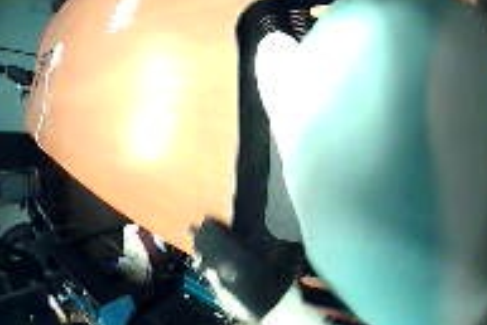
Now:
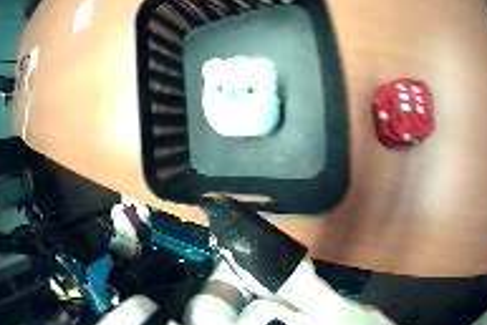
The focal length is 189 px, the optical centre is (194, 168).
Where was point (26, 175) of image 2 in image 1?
[33, 173]
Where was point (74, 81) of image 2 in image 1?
[105, 89]
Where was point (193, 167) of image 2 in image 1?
[266, 227]
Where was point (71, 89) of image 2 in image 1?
[100, 97]
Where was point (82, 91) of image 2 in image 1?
[114, 102]
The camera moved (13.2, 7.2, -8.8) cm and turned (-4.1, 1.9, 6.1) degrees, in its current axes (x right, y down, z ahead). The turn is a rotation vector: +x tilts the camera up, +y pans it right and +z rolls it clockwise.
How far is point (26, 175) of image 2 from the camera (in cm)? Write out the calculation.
Match in image 1: (33, 173)
Lens distortion: too large to triangulate
Depth by eye ≈ 251.9 cm
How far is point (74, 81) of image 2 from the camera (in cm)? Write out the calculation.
Match in image 1: (105, 89)
Lens distortion: too large to triangulate
Depth by eye ≈ 66.6 cm
